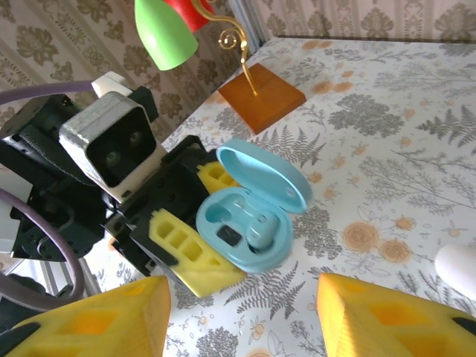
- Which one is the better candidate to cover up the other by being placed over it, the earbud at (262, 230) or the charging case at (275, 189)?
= the charging case
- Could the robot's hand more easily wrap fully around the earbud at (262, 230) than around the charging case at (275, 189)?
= yes
